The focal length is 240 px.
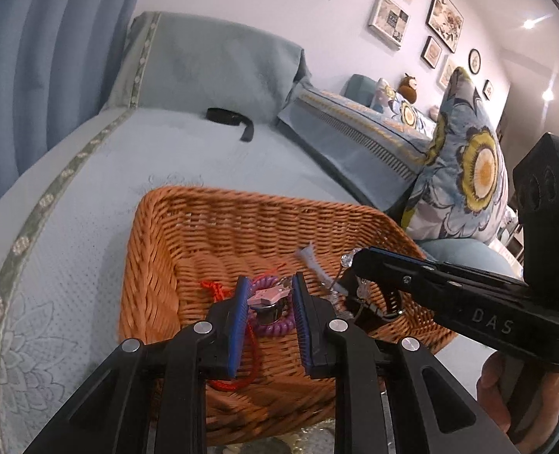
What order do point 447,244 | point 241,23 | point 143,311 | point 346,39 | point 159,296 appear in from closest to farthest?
point 143,311 → point 159,296 → point 447,244 → point 241,23 → point 346,39

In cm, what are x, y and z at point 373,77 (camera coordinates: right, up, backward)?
(61.1, 95.4, -122.4)

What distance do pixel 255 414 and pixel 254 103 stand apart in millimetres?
1048

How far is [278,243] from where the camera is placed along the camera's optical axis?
9.83 inches

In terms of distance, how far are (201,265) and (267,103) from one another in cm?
94.1

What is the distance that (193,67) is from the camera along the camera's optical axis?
75.7cm

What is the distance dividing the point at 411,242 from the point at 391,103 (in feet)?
3.738

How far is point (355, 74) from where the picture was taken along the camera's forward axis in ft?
3.877

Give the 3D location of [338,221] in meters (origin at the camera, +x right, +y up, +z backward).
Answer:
(0.070, 0.007, -0.278)

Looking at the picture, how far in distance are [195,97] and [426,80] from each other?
67.30 inches

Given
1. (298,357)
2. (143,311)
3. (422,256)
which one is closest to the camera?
(143,311)

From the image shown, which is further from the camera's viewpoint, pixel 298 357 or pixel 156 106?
pixel 156 106

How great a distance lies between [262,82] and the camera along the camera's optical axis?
0.899 metres

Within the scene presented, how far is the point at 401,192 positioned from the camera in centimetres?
47.8

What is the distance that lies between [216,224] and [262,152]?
41.1cm

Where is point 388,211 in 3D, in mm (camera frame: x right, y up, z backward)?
(247, 35, -501)

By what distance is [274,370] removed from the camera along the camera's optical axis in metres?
0.144

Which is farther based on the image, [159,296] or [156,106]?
[156,106]

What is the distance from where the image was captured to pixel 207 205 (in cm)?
20.8

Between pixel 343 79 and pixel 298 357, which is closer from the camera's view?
pixel 298 357

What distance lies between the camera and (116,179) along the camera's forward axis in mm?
285

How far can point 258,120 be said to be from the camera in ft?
3.155

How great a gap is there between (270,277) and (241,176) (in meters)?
0.264
